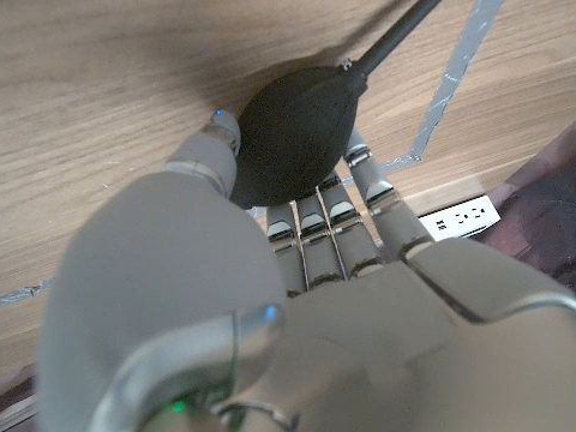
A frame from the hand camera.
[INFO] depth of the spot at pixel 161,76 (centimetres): 12.6
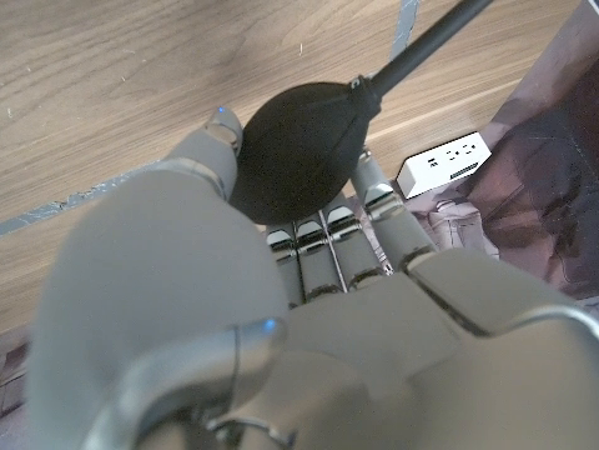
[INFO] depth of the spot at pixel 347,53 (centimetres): 25.8
